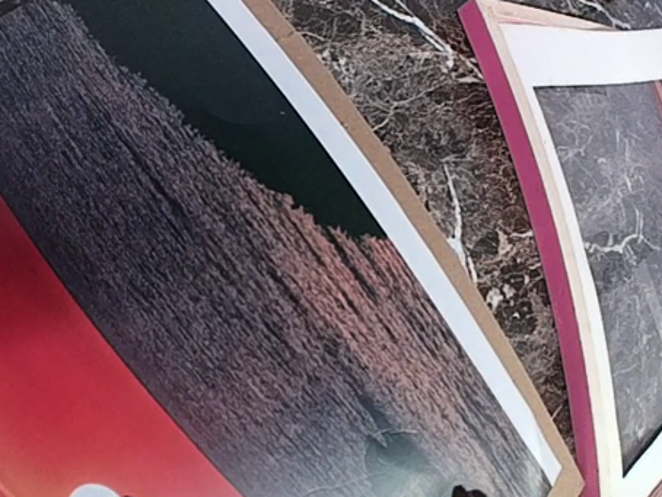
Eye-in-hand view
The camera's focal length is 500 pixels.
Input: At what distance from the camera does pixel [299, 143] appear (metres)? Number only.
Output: 0.235
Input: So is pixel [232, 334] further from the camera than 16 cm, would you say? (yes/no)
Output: yes
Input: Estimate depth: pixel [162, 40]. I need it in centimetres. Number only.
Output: 21.1
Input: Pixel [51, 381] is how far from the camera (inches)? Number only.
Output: 6.5
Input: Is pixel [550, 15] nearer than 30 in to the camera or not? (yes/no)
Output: yes
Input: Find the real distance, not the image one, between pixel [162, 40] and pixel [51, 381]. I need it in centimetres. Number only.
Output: 15.8
